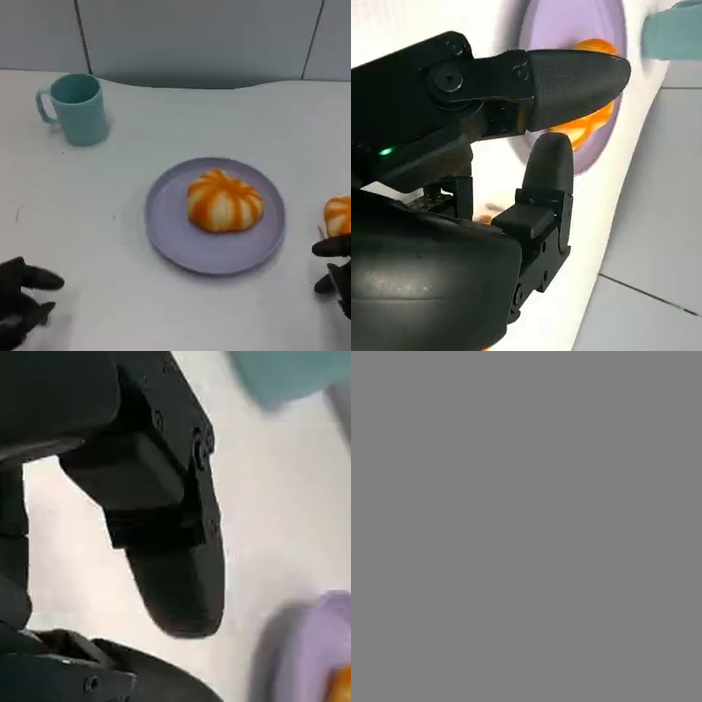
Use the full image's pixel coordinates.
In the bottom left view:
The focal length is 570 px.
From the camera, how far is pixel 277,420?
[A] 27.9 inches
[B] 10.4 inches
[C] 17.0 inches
C
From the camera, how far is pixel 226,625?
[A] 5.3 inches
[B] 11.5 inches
B
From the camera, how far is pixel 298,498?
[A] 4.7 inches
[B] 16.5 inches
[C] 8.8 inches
B
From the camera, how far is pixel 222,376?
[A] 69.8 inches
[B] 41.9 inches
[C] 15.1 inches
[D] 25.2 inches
C
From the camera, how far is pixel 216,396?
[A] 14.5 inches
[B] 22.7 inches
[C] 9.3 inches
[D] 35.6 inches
A
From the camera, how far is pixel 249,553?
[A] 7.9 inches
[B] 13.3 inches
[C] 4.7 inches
B
